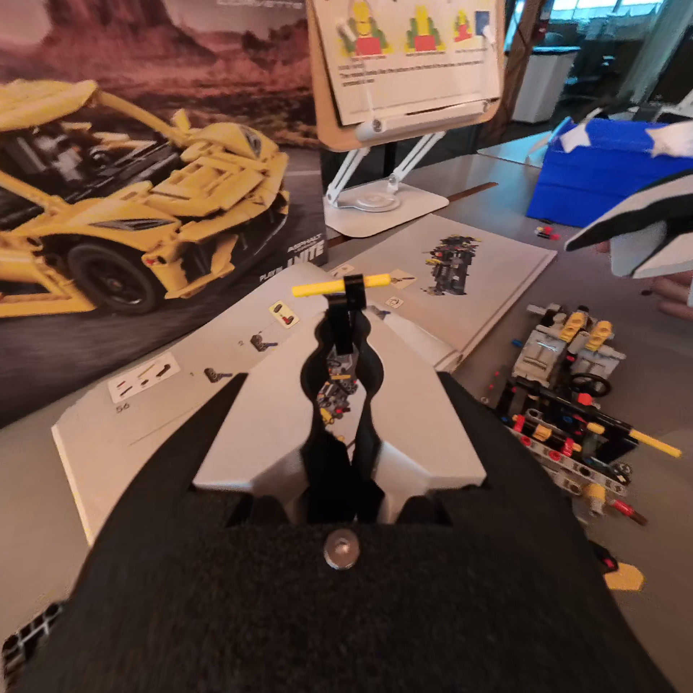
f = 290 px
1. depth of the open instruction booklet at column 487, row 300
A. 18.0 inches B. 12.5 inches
B
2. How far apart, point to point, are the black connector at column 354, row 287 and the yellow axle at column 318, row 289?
0.6 inches
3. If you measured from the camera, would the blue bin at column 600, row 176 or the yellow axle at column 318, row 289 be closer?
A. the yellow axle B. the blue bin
A
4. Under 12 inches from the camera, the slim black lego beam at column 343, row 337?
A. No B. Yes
B
